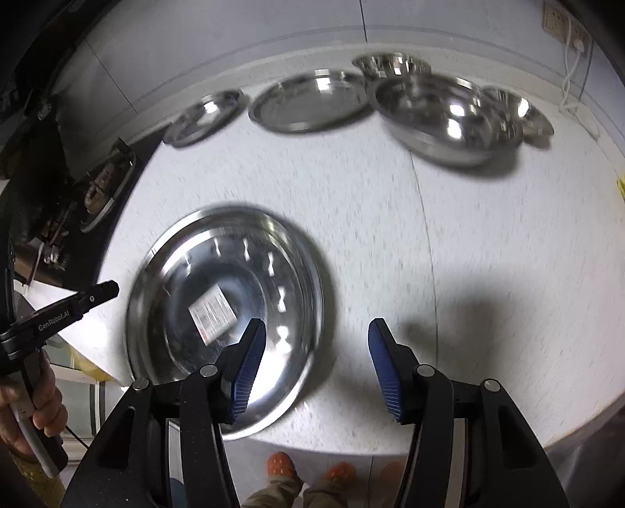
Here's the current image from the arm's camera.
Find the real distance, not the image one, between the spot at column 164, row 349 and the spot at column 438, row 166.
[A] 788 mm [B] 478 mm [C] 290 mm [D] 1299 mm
C
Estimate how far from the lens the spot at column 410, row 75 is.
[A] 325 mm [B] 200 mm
B
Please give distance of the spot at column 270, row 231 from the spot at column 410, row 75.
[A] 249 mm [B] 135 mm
A
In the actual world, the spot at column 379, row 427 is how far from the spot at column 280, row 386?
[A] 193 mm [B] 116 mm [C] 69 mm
C
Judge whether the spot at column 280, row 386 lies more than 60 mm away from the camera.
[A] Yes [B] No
A
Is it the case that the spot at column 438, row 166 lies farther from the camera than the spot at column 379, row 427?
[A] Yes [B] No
A
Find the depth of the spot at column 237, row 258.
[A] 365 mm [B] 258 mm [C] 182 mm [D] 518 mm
C
